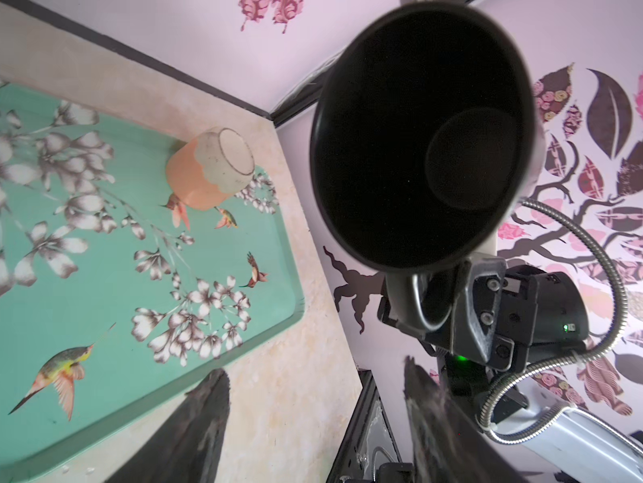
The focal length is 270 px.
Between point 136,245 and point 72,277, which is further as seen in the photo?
point 136,245

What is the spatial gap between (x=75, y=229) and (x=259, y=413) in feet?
1.067

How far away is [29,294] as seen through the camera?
22.0 centimetres

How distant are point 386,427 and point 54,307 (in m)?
0.808

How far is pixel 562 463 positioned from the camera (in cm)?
30.3

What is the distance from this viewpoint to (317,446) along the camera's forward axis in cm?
50.0

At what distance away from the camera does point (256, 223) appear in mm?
526

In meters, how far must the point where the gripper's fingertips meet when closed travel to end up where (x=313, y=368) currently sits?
0.505

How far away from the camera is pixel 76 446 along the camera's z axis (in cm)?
21.6

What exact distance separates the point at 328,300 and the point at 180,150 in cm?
48.3

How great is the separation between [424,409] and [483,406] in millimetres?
233

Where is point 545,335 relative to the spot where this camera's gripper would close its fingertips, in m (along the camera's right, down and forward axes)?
(0.192, 0.026, 0.139)

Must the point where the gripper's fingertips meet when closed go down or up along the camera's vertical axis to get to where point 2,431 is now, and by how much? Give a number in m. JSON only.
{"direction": "down", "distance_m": 0.080}

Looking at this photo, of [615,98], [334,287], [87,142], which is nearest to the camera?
[87,142]

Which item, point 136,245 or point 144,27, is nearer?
point 136,245

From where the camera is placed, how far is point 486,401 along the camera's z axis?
257 mm

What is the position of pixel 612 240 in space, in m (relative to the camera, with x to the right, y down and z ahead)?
(0.576, -0.002, 0.551)

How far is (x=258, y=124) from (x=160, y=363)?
1.749ft

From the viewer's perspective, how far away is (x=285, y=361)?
19.29 inches

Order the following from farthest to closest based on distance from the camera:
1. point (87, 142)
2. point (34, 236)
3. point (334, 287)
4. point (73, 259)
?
point (334, 287) → point (87, 142) → point (73, 259) → point (34, 236)

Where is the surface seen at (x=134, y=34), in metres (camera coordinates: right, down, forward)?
(-0.287, -0.297, 0.393)

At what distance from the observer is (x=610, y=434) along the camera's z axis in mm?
304

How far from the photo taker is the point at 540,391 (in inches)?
12.10

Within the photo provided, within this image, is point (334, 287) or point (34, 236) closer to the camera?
point (34, 236)

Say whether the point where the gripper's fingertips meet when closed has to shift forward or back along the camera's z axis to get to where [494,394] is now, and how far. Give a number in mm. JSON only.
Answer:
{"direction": "forward", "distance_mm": 153}

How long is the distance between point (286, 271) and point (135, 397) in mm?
333

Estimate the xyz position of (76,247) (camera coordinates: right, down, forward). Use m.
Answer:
(-0.241, 0.005, 0.257)
